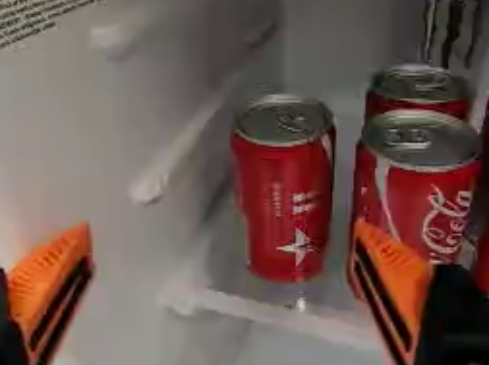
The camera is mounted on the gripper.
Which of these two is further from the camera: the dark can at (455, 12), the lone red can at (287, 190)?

the dark can

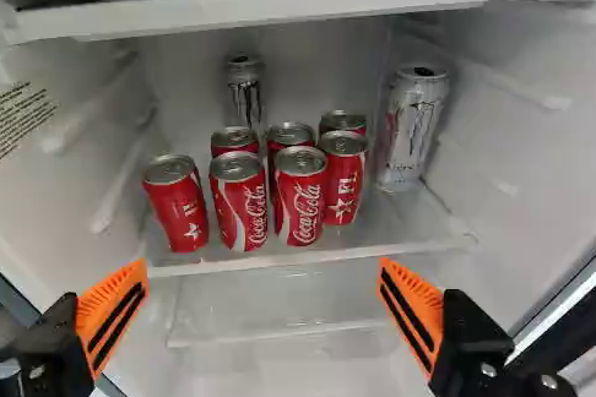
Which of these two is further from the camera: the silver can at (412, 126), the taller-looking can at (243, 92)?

the taller-looking can

